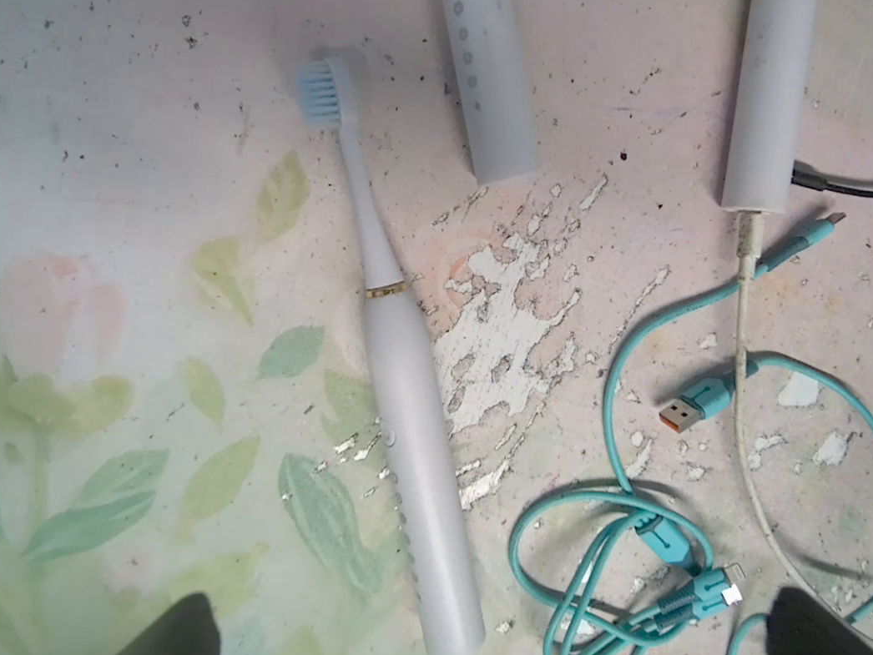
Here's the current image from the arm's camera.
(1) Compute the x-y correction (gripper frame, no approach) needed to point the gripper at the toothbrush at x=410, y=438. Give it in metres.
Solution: The gripper should go 0.029 metres left and 0.050 metres down.
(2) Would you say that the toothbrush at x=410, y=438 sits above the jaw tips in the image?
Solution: Yes.
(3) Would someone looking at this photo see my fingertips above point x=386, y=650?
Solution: Yes.
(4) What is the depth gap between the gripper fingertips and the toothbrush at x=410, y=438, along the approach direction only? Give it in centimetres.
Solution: That'd be 9.3 centimetres.
